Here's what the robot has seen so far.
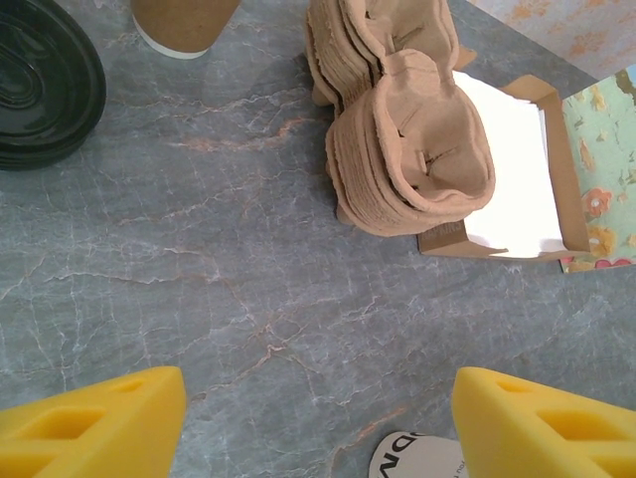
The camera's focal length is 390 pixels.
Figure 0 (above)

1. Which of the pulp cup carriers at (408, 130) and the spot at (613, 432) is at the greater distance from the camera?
The pulp cup carriers at (408, 130).
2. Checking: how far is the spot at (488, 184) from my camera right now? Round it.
Approx. 29 cm.
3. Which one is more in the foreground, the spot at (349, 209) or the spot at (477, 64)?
The spot at (349, 209).
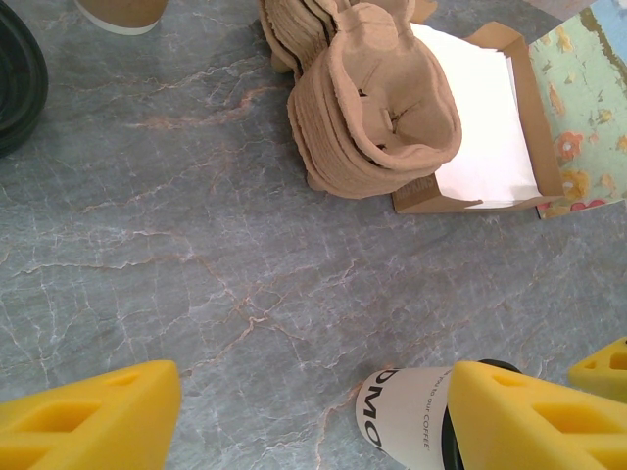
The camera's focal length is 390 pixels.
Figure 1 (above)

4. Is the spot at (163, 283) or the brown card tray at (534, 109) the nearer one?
The spot at (163, 283).
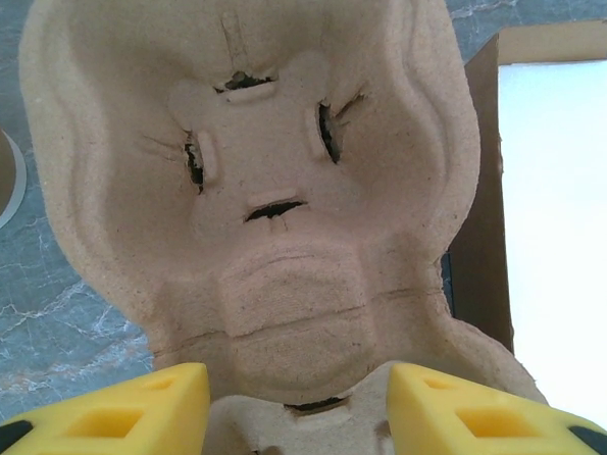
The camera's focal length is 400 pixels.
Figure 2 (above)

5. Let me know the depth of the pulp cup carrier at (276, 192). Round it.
Approx. 13 cm.
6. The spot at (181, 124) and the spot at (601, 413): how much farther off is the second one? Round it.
Approx. 3 cm.
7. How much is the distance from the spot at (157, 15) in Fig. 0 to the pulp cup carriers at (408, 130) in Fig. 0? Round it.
Approx. 20 cm.
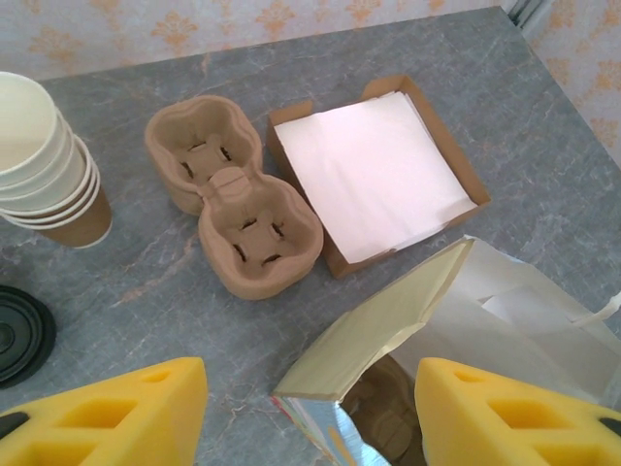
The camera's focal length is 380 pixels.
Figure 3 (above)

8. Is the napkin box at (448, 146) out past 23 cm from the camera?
Yes.
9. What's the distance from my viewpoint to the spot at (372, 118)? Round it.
Approx. 51 cm.
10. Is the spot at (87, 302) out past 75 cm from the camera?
No.
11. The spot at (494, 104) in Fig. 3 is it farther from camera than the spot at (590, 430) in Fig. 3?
Yes.
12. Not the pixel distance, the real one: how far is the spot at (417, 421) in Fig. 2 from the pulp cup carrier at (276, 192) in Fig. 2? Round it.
Approx. 8 cm.
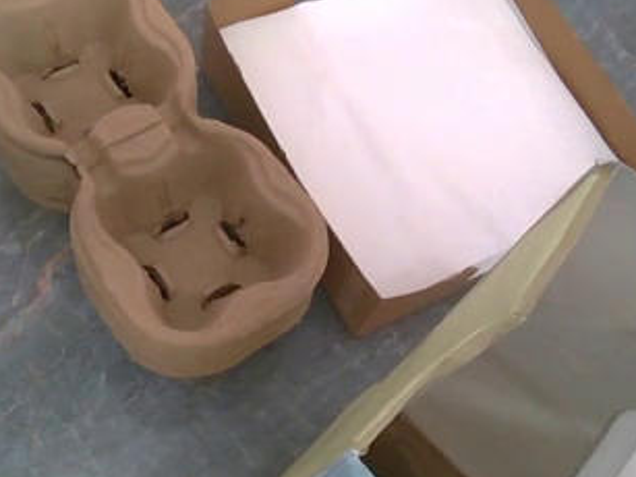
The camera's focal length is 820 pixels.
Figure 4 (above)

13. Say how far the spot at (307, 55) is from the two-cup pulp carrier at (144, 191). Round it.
Approx. 16 cm.
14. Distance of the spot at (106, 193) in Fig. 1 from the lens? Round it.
Approx. 26 cm.
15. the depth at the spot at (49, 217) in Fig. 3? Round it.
Approx. 32 cm.
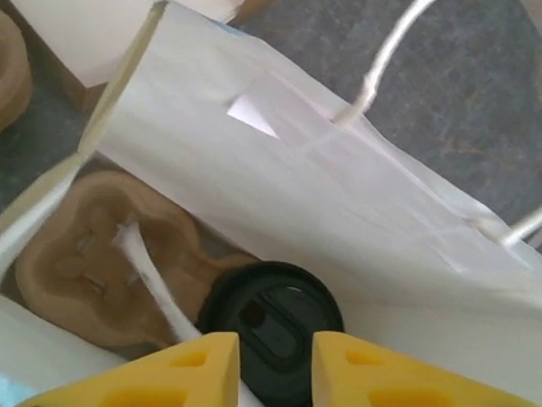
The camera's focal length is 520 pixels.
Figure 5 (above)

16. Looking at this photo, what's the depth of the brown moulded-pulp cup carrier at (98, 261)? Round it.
Approx. 37 cm.
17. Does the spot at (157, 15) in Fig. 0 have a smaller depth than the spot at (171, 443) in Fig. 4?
Yes.
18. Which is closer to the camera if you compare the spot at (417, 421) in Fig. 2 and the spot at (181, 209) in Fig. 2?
The spot at (417, 421) in Fig. 2.
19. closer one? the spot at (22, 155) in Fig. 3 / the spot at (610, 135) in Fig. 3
The spot at (22, 155) in Fig. 3.
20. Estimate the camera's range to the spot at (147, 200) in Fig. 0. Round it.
Approx. 27 cm.
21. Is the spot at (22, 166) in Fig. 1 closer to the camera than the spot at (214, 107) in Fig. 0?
Yes.
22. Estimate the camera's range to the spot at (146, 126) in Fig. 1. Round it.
Approx. 28 cm.
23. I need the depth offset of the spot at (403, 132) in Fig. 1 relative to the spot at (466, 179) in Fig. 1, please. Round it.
Approx. -8 cm.
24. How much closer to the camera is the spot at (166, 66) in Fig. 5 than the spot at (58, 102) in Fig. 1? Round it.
7 cm.
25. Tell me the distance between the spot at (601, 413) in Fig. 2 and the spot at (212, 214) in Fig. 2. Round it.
Approx. 17 cm.
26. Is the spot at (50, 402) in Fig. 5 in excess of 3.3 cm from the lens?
Yes.
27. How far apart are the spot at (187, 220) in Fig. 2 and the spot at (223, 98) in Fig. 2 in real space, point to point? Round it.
Approx. 4 cm.
